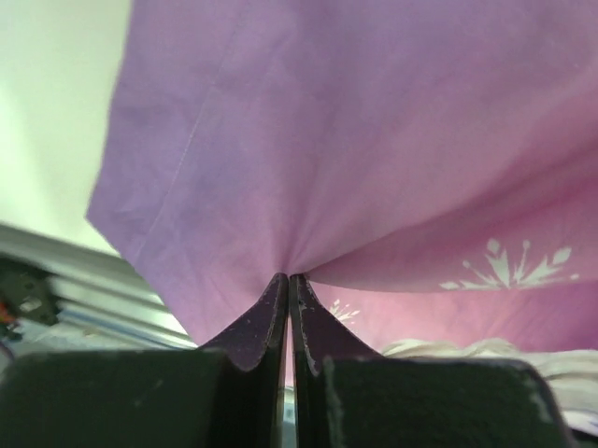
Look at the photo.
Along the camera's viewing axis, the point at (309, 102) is 0.157 m out.
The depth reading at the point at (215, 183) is 0.190 m.
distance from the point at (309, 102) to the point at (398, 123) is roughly 0.039 m
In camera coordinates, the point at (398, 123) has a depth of 0.152 m.
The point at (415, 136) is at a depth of 0.153 m.
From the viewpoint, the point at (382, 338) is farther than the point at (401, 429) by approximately 0.189 m.
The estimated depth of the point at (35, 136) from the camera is 0.208 m.
